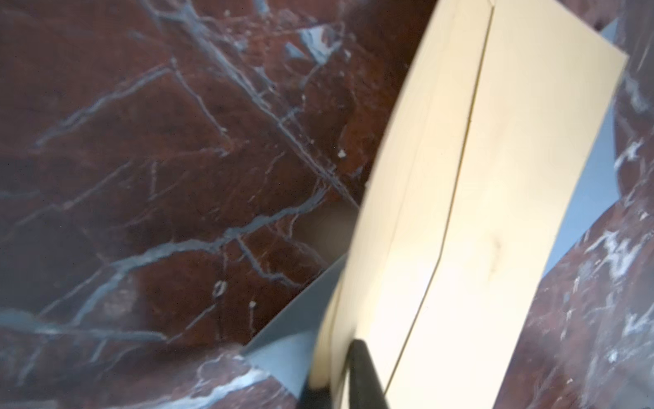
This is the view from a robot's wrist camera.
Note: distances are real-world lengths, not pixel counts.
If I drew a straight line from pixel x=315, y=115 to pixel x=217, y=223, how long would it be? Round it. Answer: About 0.04 meters.
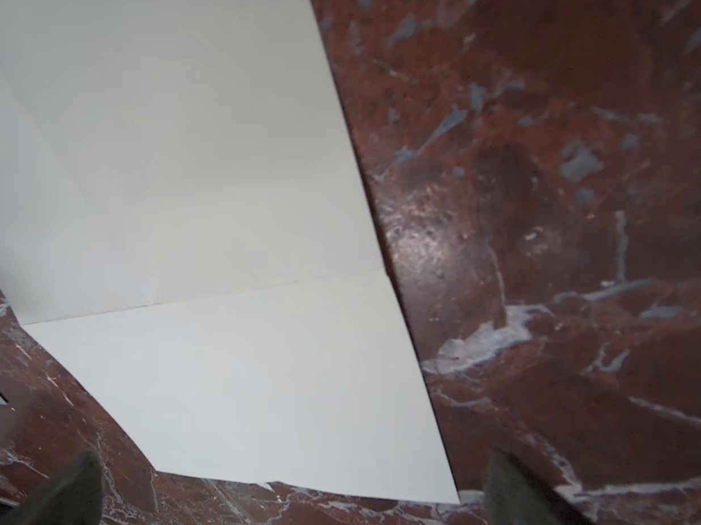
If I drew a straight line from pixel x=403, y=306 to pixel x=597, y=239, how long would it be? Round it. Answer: About 0.05 meters.
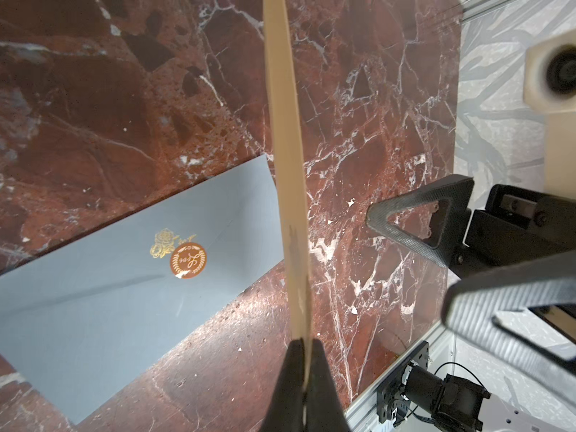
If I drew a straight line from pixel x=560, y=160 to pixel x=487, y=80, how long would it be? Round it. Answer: About 0.65 meters.
